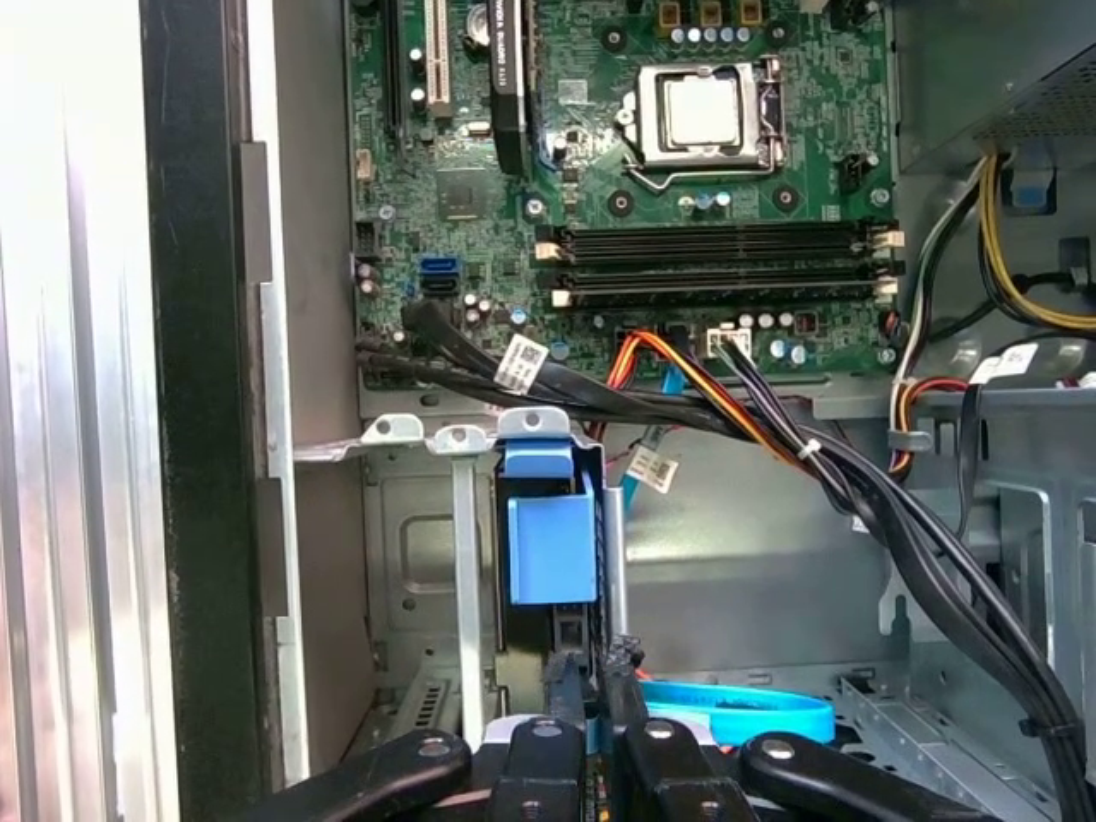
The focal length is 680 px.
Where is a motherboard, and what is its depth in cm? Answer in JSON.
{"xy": [584, 172], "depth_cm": 30.6}
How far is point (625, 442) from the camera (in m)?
0.28
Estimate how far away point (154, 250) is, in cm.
14.6
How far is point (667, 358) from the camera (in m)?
0.27
